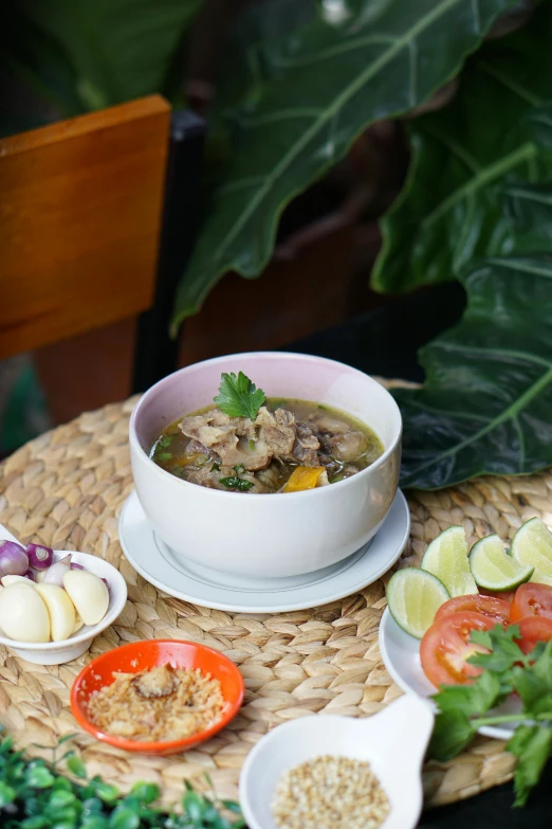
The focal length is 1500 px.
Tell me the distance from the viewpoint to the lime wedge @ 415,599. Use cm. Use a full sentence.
The estimated depth of the lime wedge @ 415,599 from the camera is 77.1 cm.
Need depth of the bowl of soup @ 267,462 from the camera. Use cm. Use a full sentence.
The camera's distance to the bowl of soup @ 267,462 comes out to 80.8 cm.
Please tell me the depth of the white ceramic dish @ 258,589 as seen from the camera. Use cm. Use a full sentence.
Seen from the camera, the white ceramic dish @ 258,589 lies at a depth of 80.0 cm.
